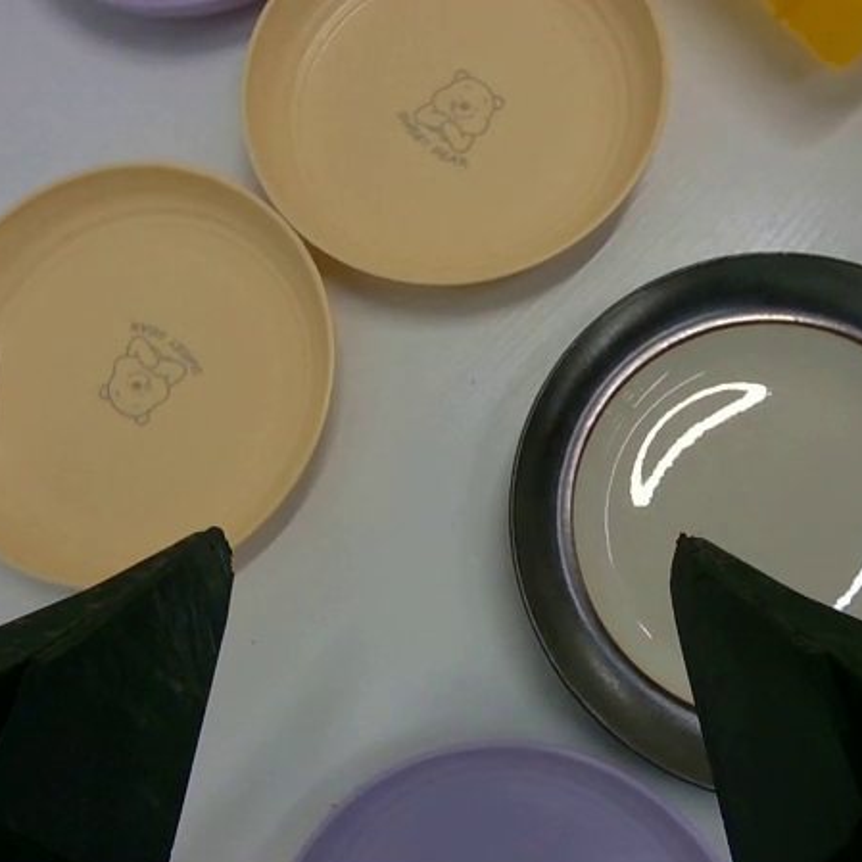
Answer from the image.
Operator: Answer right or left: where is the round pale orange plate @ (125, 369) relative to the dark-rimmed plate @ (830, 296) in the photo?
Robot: left
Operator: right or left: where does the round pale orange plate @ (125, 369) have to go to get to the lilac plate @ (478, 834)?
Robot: right
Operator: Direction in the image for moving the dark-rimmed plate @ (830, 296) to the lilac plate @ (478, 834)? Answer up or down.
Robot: down
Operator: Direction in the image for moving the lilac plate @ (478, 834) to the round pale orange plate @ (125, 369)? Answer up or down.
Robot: up
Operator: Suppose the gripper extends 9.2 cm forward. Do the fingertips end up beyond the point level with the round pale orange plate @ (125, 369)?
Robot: no
